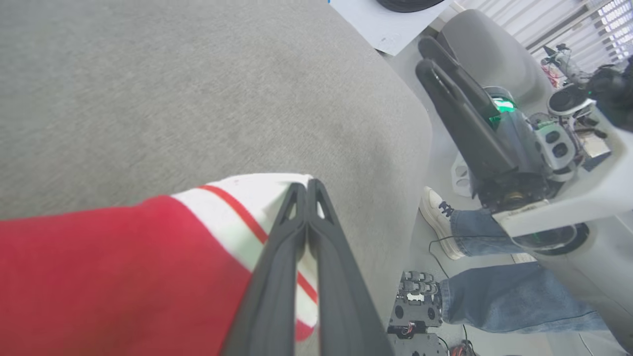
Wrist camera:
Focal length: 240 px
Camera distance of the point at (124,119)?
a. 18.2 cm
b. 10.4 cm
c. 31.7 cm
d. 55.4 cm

a.

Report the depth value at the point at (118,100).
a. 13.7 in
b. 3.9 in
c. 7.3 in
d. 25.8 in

c.

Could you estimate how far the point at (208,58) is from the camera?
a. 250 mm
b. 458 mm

a.

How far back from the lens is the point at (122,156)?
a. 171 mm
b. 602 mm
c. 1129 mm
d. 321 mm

a.

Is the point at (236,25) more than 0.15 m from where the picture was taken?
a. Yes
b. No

a.

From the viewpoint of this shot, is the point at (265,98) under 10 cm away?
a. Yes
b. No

b.

